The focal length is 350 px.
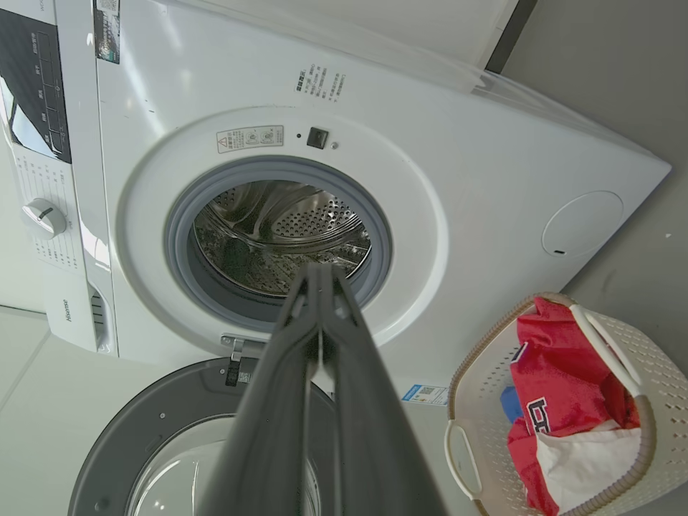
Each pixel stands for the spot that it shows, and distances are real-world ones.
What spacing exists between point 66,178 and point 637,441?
2.460ft

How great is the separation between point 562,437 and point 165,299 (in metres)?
0.604

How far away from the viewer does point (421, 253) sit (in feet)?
1.809

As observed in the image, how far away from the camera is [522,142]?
43.4cm

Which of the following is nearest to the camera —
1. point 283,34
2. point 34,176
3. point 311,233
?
point 283,34

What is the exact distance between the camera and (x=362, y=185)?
0.473 metres

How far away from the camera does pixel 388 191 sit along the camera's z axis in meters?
0.481

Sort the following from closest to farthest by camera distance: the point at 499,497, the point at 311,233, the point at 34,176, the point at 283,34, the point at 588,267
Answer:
the point at 283,34
the point at 34,176
the point at 499,497
the point at 588,267
the point at 311,233

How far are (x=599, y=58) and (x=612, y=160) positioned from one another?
0.332 metres

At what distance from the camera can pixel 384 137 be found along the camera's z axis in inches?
16.23

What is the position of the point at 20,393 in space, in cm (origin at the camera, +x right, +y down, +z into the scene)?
(-97.6, 41.2, 97.3)

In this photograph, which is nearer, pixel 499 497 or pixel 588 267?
pixel 499 497

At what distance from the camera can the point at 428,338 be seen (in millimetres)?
658

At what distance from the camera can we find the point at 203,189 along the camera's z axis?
17.89 inches

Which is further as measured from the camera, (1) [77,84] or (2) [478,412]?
(2) [478,412]

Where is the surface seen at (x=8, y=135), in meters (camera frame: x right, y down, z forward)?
(-0.400, -0.146, 0.381)

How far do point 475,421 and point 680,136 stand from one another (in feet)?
1.697

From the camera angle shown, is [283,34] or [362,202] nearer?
[283,34]

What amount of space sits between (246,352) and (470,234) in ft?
1.434

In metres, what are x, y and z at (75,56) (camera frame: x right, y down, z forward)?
(-0.274, -0.207, 0.332)

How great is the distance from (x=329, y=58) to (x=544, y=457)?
53.6cm

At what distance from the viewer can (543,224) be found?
517mm

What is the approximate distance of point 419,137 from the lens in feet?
1.364
